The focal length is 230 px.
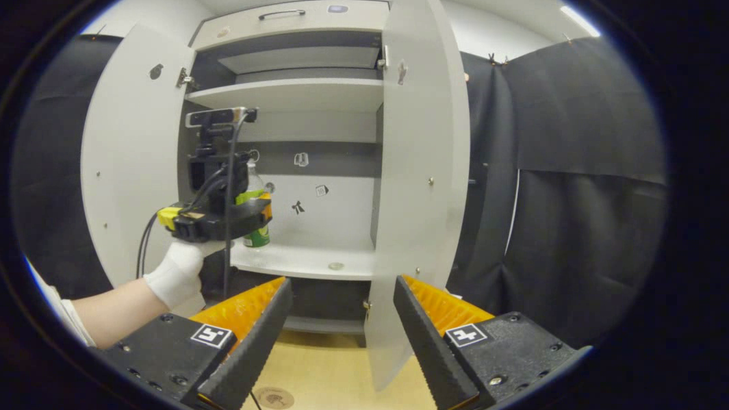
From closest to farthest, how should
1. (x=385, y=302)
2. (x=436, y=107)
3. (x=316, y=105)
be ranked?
(x=436, y=107) → (x=385, y=302) → (x=316, y=105)

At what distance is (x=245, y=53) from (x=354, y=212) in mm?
646

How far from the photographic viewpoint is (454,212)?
165 millimetres

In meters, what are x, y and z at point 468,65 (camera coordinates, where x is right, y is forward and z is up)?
(0.588, 0.839, 0.817)

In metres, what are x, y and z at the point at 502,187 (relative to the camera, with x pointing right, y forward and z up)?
(0.700, 0.943, 0.090)

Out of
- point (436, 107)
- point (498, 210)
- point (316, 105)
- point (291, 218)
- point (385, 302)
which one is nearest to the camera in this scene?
point (436, 107)

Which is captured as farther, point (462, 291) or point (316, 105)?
point (462, 291)

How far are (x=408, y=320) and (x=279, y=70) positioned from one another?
2.539ft

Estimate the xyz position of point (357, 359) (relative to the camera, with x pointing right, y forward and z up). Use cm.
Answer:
(-0.1, 51.7, -53.8)

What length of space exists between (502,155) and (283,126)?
0.999 meters

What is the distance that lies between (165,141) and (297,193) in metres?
0.445

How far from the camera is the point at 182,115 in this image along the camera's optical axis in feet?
1.103

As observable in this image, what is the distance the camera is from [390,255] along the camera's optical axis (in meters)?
0.346

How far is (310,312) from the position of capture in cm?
59.5

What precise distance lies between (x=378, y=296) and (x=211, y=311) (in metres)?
0.373

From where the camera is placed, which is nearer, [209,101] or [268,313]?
[268,313]

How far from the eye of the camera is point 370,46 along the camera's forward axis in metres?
0.418

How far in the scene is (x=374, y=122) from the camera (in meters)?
0.640

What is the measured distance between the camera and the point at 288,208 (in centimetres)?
69.3

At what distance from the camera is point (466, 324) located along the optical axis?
86 millimetres

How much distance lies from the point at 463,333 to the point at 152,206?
52.0 centimetres

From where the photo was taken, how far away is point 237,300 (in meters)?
0.102

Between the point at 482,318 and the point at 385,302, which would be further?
the point at 385,302
